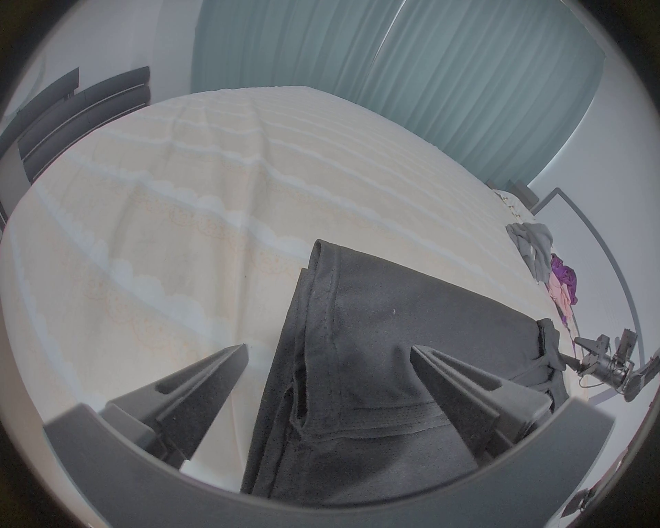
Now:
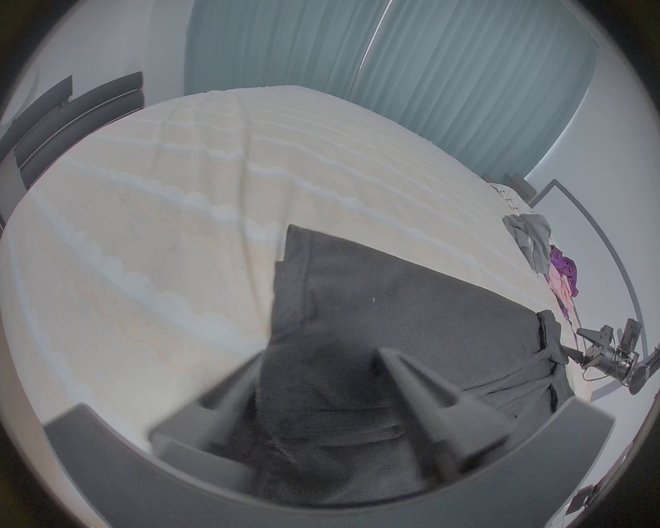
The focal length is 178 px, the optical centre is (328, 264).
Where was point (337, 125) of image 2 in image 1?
[348, 130]
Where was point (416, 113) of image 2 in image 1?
[423, 117]
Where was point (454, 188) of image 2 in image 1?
[461, 196]
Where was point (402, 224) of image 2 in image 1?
[416, 235]
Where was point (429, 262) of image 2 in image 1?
[441, 273]
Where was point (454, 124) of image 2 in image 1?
[461, 131]
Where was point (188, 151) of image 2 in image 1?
[202, 152]
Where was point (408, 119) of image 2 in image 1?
[414, 123]
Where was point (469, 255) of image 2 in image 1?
[477, 266]
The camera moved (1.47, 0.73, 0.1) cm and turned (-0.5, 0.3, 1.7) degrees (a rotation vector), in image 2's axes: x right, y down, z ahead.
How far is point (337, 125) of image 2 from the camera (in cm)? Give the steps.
Match in image 1: (348, 130)
Lens distortion: too large to triangulate
Estimated depth ≈ 33.6 cm
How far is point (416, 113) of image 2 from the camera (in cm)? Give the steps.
Match in image 1: (423, 117)
Lens distortion: too large to triangulate
Estimated depth ≈ 97.8 cm
